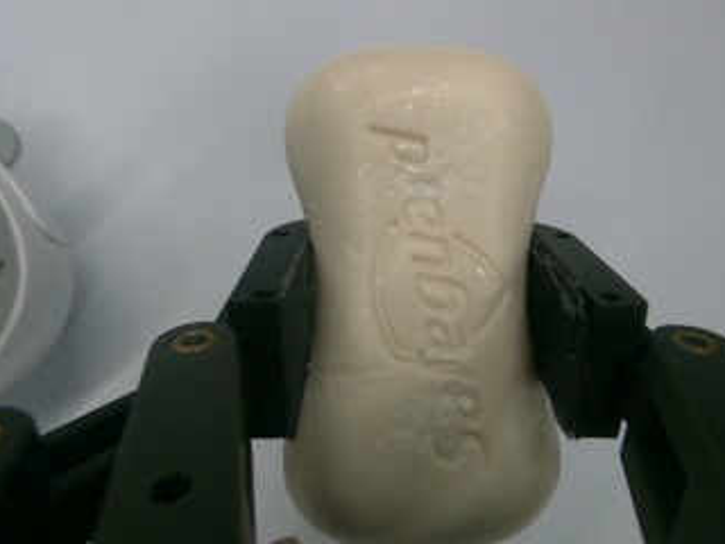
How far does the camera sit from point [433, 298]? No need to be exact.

7 centimetres

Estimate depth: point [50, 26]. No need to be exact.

24 centimetres

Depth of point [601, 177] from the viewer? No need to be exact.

21 centimetres

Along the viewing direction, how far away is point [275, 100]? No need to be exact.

22 centimetres

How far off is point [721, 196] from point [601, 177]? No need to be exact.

5 centimetres

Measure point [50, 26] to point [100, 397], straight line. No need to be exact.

18 centimetres

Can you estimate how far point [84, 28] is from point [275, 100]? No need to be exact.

10 centimetres

